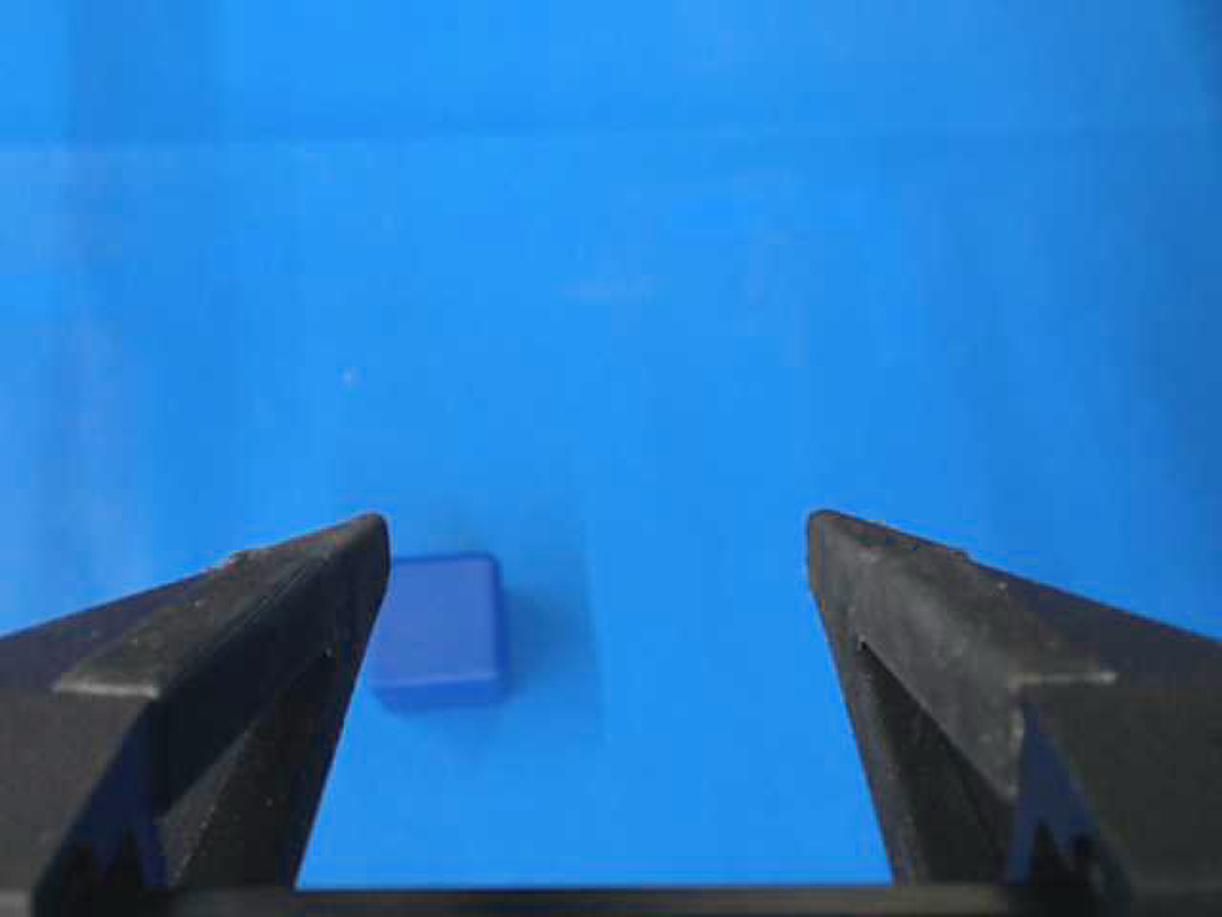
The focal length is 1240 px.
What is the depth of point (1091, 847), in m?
0.081
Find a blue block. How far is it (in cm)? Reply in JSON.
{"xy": [440, 639], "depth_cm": 37.1}
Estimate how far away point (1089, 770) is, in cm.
8.1
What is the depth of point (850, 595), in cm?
13.1
